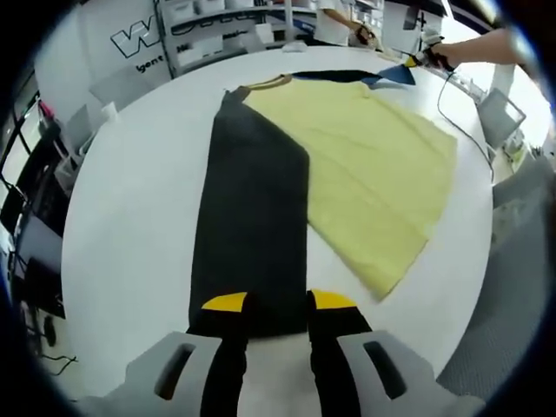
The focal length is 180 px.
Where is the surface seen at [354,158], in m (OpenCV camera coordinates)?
(0.084, -0.058, 0.197)

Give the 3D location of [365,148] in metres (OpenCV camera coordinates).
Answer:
(0.106, -0.075, 0.207)

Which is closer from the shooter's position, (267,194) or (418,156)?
(267,194)

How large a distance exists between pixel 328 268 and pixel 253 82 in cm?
46.0

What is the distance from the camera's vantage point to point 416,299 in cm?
10.8

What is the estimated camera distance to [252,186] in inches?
7.00

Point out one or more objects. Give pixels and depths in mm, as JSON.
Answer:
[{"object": "white table", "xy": [130, 217], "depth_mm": 172}, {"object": "yellow garment", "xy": [373, 174], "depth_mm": 183}, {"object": "blue sleeve", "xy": [395, 75], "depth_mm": 345}, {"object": "black template", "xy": [251, 234], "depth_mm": 150}]

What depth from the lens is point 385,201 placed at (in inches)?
6.39

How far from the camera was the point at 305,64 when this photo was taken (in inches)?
19.65

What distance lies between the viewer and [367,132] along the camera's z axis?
23.0cm

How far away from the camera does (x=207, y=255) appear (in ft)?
0.47

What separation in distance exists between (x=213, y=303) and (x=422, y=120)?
0.44m

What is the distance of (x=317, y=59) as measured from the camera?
1.872ft

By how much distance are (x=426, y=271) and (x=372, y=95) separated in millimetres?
373

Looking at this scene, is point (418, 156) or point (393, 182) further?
point (418, 156)

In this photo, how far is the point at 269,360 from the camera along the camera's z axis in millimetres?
97

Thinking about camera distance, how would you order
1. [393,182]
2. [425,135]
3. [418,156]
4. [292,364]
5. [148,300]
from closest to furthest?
[292,364], [148,300], [393,182], [418,156], [425,135]

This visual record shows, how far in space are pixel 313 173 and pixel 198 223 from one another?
4.89 inches
